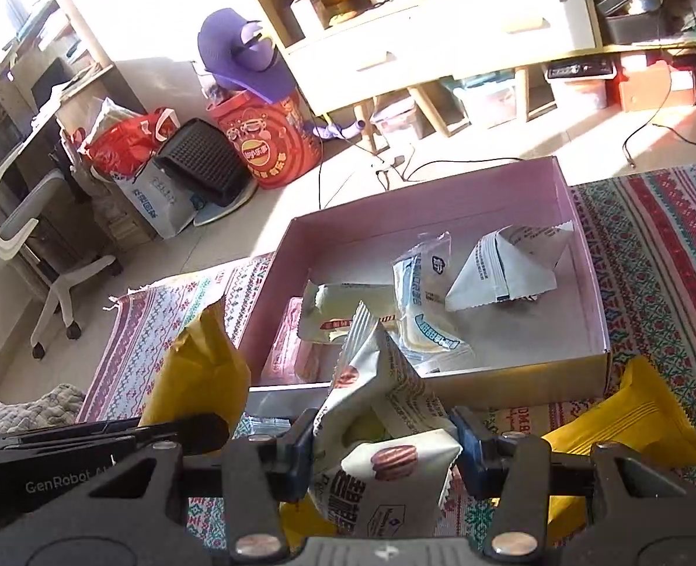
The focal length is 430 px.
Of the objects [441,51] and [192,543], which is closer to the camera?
[192,543]

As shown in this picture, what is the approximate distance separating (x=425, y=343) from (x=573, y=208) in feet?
0.448

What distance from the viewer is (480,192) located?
0.355 m

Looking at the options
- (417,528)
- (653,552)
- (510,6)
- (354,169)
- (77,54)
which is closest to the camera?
(653,552)

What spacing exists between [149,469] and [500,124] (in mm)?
1208

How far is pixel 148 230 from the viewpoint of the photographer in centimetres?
161.9

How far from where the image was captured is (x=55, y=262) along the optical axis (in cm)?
157.3

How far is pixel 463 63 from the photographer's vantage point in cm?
95.6

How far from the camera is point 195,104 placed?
1.480 meters

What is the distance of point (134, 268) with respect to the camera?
1.539 metres

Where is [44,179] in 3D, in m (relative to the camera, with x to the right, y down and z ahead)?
(-1.221, -0.437, 1.394)

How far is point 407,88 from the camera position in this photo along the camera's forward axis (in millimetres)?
1076

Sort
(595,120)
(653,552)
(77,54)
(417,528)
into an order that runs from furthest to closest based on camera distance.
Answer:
(77,54) > (595,120) > (417,528) > (653,552)

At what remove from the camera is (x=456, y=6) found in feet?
2.764

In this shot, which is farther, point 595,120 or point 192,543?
point 595,120

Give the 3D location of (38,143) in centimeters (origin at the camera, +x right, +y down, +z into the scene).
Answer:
(-134.0, -62.3, 145.0)

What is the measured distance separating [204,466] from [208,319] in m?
0.135

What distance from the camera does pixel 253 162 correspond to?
53.20 inches

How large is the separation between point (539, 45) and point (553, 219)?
803mm

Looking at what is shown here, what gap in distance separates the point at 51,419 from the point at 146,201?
1153 millimetres

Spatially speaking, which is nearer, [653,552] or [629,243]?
[653,552]

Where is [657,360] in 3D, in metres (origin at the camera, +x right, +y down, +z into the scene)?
(0.183, 0.043, 0.207)

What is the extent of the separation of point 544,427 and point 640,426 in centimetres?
6.8
